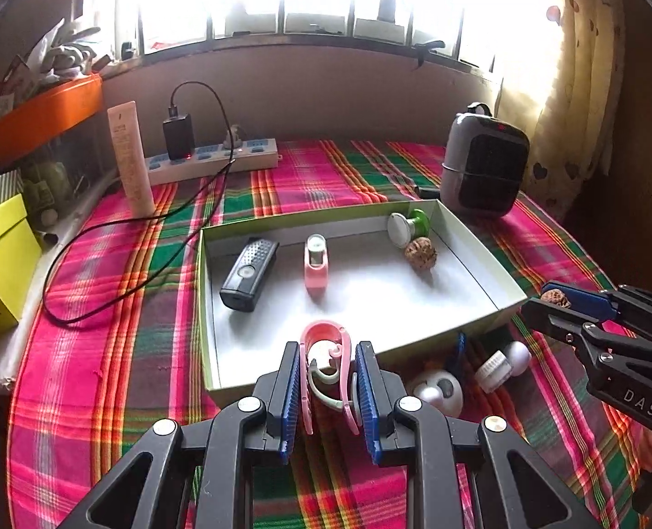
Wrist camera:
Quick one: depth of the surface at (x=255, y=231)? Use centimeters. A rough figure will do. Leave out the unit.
24
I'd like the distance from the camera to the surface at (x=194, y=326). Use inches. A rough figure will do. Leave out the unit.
8
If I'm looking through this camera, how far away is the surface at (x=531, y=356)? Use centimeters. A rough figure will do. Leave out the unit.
18
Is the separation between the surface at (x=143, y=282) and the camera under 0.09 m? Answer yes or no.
no
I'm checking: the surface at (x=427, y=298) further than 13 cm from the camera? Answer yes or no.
yes
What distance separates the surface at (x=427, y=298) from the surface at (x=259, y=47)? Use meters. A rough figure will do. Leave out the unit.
0.52
